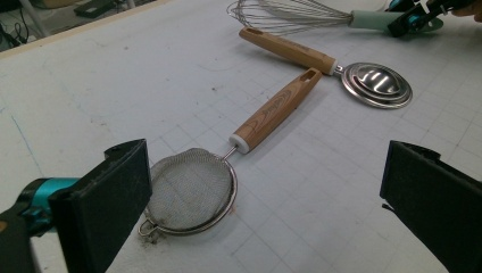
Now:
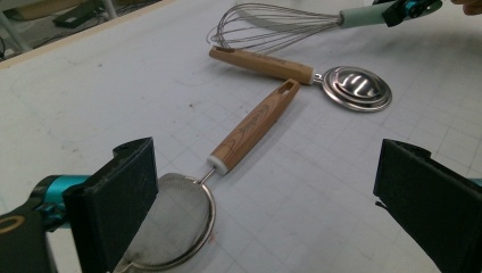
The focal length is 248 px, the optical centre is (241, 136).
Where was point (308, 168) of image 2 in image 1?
[327, 153]
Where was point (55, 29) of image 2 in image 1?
[75, 18]
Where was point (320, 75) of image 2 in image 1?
[341, 67]
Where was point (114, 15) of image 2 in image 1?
[133, 6]
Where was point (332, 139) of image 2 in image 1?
[351, 127]
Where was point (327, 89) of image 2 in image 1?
[347, 83]
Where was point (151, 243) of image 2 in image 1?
[175, 212]
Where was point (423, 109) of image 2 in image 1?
[444, 104]
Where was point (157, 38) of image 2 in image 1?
[181, 25]
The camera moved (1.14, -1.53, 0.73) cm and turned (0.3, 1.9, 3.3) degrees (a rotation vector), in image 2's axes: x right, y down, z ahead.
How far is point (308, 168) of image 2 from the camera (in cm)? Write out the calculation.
In image 1: (327, 153)
Lens distortion: small
With the camera's turn undone = (327, 153) rotated by (-0.3, -1.9, -3.3) degrees = (319, 149)
Disparity in y = 149 − 168 = -19 px
Pixels from centre = 149 − 136 = 13 px
Depth = (focal length × move down − pixels from centre × move ahead) / disparity = (248 × (-1.53) − 13 × 0.73) / (-19) = (-379.44 − 9.49) / (-19) = -388.93 / (-19) = 20.5 cm
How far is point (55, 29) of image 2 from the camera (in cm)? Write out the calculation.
In image 1: (75, 18)
Lens distortion: small
With the camera's turn undone = (75, 18) rotated by (-0.3, -1.9, -3.3) degrees = (57, 27)
Disparity in x = 57 − 55 = 2 px, too small to triangulate
Depth ≈ 183.9 cm
